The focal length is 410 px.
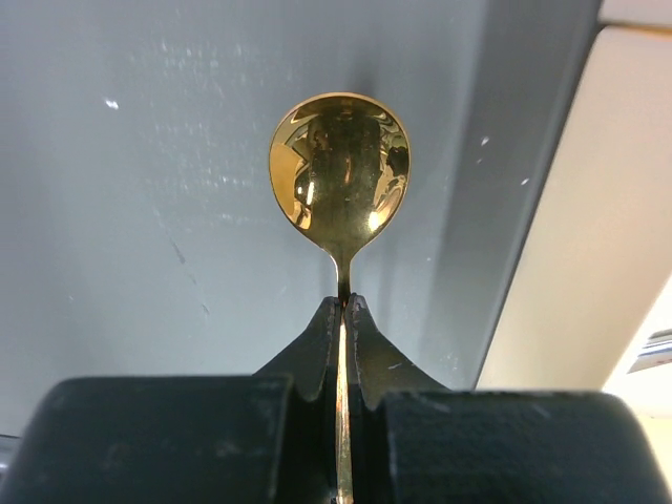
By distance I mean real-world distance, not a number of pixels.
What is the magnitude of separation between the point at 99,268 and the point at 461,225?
160 millimetres

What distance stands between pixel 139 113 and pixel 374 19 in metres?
0.09

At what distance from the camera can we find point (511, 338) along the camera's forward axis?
0.515ft

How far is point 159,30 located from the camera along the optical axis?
129mm

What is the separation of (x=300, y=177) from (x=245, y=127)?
0.123ft

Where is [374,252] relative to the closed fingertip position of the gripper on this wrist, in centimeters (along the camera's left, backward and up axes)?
(-1.2, -1.5, 1.9)

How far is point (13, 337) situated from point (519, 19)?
0.902 ft

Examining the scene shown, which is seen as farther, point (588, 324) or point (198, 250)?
point (198, 250)

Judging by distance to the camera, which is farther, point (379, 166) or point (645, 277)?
point (379, 166)

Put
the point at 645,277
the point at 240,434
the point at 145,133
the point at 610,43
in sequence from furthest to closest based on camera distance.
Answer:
the point at 145,133, the point at 610,43, the point at 645,277, the point at 240,434

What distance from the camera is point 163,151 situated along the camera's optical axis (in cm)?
15.1

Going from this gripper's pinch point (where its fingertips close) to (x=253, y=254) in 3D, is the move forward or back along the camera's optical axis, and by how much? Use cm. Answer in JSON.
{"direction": "forward", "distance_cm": 2.3}

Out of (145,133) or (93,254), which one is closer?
(145,133)

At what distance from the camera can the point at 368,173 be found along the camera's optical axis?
119mm

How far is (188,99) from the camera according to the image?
0.459 feet

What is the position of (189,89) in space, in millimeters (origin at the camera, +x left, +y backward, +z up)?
(51, -138, 55)

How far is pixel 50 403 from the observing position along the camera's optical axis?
34 millimetres

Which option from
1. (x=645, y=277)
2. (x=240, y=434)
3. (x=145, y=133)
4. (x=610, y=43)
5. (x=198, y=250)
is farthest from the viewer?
(x=198, y=250)

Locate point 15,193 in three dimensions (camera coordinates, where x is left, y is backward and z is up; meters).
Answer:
(0.136, -0.169, 0.025)

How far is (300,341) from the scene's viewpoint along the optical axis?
99 millimetres

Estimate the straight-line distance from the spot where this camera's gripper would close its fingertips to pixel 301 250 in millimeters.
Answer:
32

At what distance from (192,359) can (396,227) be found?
0.428ft

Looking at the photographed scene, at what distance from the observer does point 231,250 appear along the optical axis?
0.565 feet

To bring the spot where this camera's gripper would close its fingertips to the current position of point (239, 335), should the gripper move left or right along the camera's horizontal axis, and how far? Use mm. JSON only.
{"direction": "left", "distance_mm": 50}

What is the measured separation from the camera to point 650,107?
8.8cm

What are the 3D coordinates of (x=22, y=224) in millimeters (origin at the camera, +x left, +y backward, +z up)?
(139, -177, 12)

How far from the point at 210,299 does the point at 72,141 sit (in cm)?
8.4
